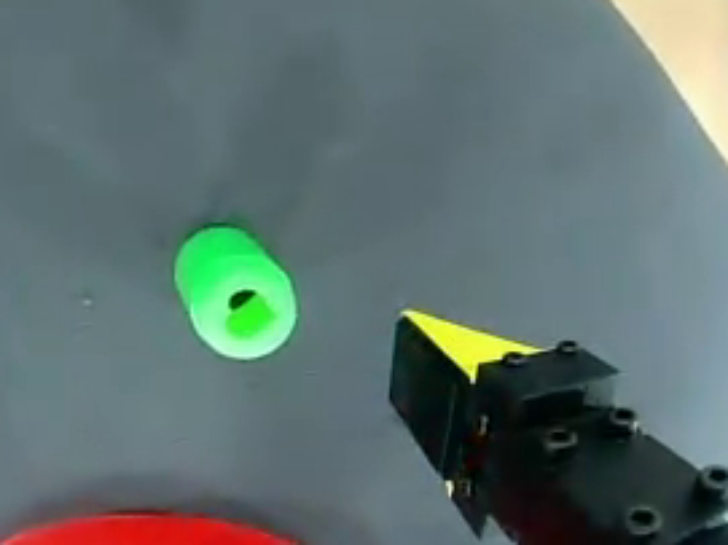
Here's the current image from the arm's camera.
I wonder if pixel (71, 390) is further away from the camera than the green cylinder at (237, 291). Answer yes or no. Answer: Yes
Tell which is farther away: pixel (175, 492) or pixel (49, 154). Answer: My answer is pixel (175, 492).
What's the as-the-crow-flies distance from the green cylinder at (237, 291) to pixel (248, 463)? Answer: Straight line: 8.7 cm.
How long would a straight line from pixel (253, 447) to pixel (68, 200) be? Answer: I'd say 10.1 cm.
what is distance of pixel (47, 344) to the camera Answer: Roughly 15.6 cm.
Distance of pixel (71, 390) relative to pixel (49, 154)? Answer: That's roughly 7.6 cm.
